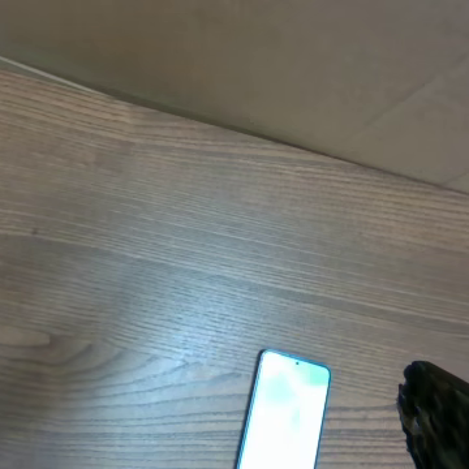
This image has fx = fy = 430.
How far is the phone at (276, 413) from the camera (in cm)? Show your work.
Actual size ≈ 7.7 cm
Edges: (249, 408), (323, 422)
Size in pixels = √((323 − 249)² + (422 − 408)²) = 75 px
Depth = focal length × actual size / size in pixels = 430 × 7.7 / 75 = 44.1 cm
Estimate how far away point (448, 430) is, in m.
0.075
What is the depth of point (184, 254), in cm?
43.2
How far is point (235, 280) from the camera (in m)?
0.435
